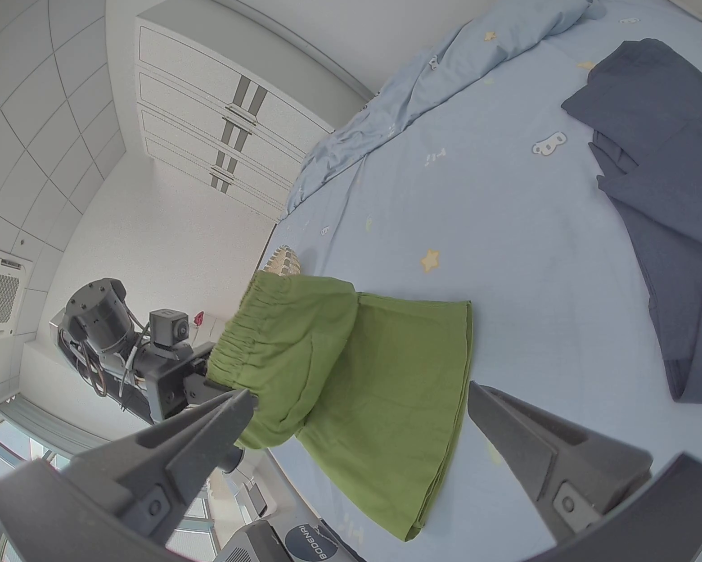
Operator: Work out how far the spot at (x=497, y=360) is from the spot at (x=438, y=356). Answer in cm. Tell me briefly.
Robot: My estimate is 6.6 centimeters.
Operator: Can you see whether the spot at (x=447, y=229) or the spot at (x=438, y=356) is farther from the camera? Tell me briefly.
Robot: The spot at (x=447, y=229) sits farther back.
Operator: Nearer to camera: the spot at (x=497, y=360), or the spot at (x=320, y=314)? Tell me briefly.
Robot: The spot at (x=497, y=360) is nearer.
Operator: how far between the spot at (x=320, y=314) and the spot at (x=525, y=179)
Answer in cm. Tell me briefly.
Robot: They're about 31.1 centimeters apart.
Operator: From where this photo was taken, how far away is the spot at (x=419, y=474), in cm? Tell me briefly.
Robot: The depth is 19.7 centimeters.
